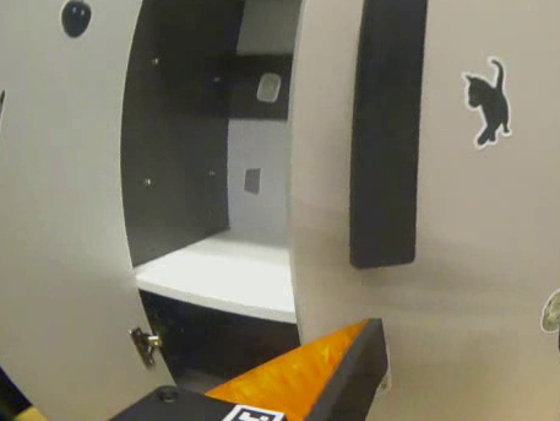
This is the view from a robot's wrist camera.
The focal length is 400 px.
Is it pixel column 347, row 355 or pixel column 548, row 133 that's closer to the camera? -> Pixel column 347, row 355.
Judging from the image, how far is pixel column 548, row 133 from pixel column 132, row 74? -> 44.4 centimetres.
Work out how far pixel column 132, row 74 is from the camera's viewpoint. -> 42.5 centimetres.
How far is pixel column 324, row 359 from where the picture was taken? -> 13.0 centimetres.
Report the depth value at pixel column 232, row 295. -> 43.9 centimetres.
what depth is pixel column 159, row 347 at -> 50.0 centimetres.
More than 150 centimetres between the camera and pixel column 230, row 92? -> No.
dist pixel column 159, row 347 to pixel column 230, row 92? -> 48.3 centimetres.
